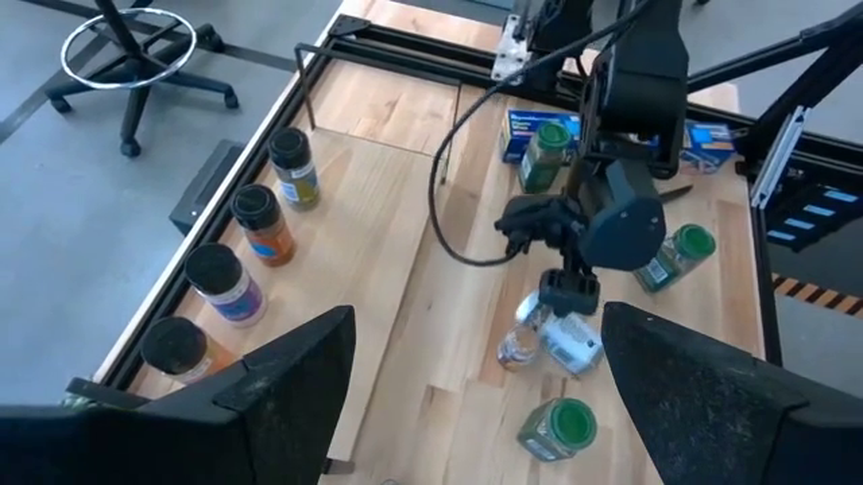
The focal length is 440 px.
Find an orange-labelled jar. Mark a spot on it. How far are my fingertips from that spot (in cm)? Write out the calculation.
Where the fingertips would meet: pixel (474, 322), depth ≈ 11.0 cm
Orange-labelled jar: pixel (256, 209), depth ≈ 43.0 cm
Ahead = object depth - fingertip depth = 43.0 - 11.0 = 32.0 cm
Right of the fingertips ≈ -18.5 cm
Down from the fingertips ≈ -5.5 cm
Distance = sqrt(ahead^2 + right^2 + down^2) = sqrt(32.0^2 + (-18.5)^2 + (-5.5)^2) = 37.4 cm
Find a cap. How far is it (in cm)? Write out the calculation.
Pixel: (175, 338)
Edge pixels: (148, 328), (199, 362)
Apparent span = sqrt((199 - 148)^2 + (362 - 328)^2) = 61 px
True span ≈ 4.8 cm
Depth = focal length * true span / apparent span = 440 * 4.8 / 61 = 34.6 cm
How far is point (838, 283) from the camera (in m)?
1.45
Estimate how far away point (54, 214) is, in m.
1.44
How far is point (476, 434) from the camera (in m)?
0.48
